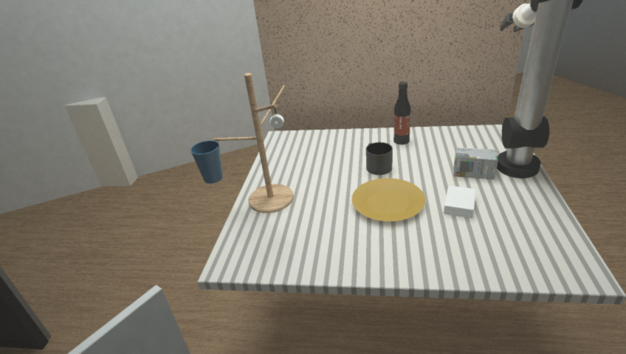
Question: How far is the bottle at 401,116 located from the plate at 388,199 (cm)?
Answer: approx. 37 centimeters

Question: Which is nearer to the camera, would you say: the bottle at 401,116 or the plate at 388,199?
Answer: the plate

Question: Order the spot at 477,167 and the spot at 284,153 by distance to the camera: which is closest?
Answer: the spot at 477,167

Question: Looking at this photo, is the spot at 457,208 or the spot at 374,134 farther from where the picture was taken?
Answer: the spot at 374,134

